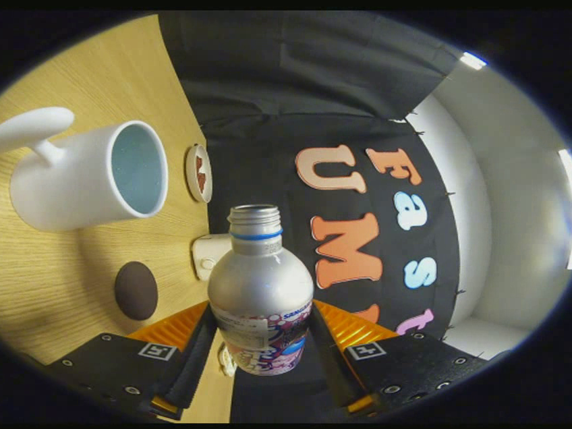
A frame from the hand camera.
how far away is the silver juice bottle at (260, 291) from the spot at pixel (141, 202)
Use a full sentence.
The direct distance between the spot at pixel (141, 202) and the silver juice bottle at (260, 291) works out to 9.5 centimetres.

Checking: how far is the spot at pixel (244, 262) from my camera right now? Use a full sentence.
The z-distance from the camera to the spot at pixel (244, 262) is 11.1 centimetres.

What's the range from the camera to the silver juice bottle at (260, 291)? Use a full sentence.
From where the picture was taken, the silver juice bottle at (260, 291) is about 10.3 centimetres away.

How much distance separates the camera from the spot at pixel (141, 202)? Use a full sentence.
The picture puts the spot at pixel (141, 202) at a depth of 11.5 centimetres.

Which is the more faraway one, the spot at pixel (239, 245) or the spot at pixel (104, 340)? Use a full sentence.
As for the spot at pixel (239, 245) and the spot at pixel (104, 340), the farther away is the spot at pixel (239, 245).

Note to self: check how much farther the spot at pixel (239, 307) is from the camera than the spot at pixel (404, 340). Use a full sentence.
Relative to the camera, the spot at pixel (239, 307) is deeper than the spot at pixel (404, 340) by 2.7 centimetres.

In this photo, does the spot at pixel (351, 338) lie less than 5.3 centimetres from the point the shot was taken from? True or false?
False.

Measure how far the spot at pixel (404, 340) and the spot at pixel (244, 262) are from each other. Use a full sentence.
The distance from the spot at pixel (404, 340) to the spot at pixel (244, 262) is 9.4 centimetres.

